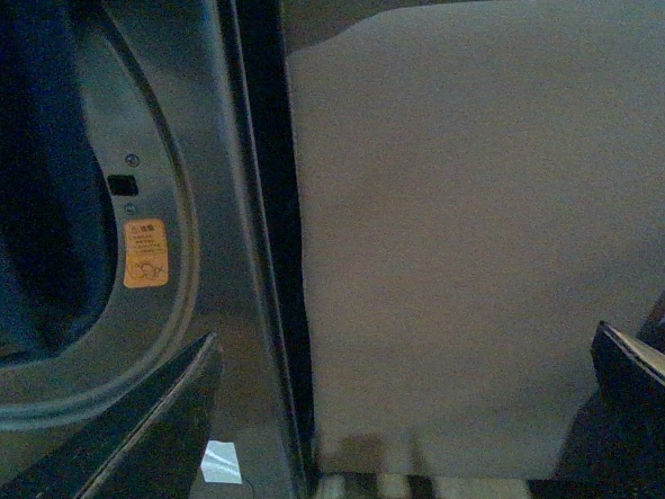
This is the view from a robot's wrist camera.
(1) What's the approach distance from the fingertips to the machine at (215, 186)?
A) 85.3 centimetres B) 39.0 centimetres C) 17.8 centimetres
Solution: C)
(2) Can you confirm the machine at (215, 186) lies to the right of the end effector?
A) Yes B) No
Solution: B)
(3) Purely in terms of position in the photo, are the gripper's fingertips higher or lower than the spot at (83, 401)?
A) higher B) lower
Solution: A)
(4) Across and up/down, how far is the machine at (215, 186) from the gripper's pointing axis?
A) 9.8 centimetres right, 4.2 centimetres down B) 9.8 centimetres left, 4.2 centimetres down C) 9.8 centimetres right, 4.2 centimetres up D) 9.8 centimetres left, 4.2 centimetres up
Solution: B)
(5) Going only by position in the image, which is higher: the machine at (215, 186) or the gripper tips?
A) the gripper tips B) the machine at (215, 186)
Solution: B)
